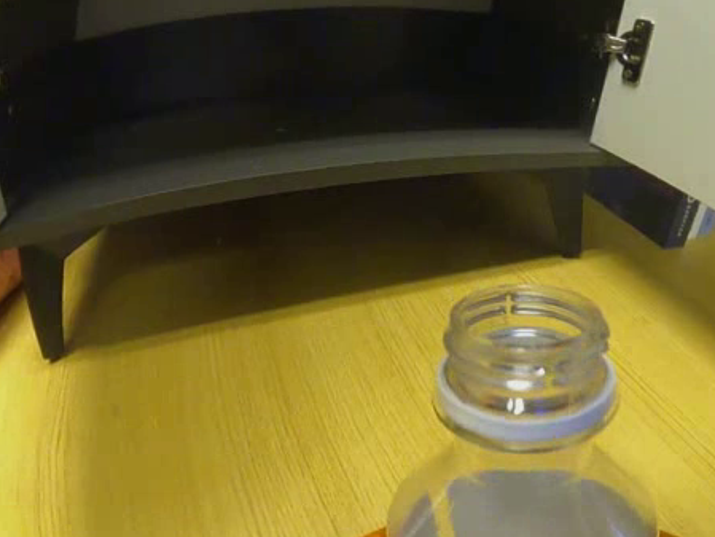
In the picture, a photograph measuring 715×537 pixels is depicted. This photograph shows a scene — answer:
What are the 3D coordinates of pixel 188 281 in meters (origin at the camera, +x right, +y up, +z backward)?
(-0.138, -0.008, -0.396)

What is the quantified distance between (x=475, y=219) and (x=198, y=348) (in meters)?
0.272

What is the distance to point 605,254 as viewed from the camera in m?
0.397

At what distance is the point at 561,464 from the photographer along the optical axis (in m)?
0.081

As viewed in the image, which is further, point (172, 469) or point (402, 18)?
point (402, 18)

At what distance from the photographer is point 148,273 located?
0.411 m

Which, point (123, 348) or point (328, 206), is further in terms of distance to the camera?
point (328, 206)

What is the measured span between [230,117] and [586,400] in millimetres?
422

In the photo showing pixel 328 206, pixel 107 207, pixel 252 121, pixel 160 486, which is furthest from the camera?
pixel 328 206

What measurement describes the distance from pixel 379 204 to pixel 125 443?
329mm

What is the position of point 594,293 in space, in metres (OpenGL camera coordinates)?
(0.175, -0.020, -0.348)

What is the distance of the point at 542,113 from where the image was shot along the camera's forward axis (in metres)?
0.419

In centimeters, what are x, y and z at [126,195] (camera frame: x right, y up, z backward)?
(-14.1, 5.1, -28.1)

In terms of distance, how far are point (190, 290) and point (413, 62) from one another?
1.195 ft

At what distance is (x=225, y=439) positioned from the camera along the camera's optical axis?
10.22 inches

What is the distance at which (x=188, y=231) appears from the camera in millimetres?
468

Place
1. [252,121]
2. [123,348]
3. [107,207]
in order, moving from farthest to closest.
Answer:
[252,121] > [123,348] > [107,207]

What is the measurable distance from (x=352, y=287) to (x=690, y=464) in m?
0.261

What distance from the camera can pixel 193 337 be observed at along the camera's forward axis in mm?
336

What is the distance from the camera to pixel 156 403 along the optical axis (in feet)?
0.935

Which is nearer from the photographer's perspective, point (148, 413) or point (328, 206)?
point (148, 413)

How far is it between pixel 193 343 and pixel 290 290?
0.084m

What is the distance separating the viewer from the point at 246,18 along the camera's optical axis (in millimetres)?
467
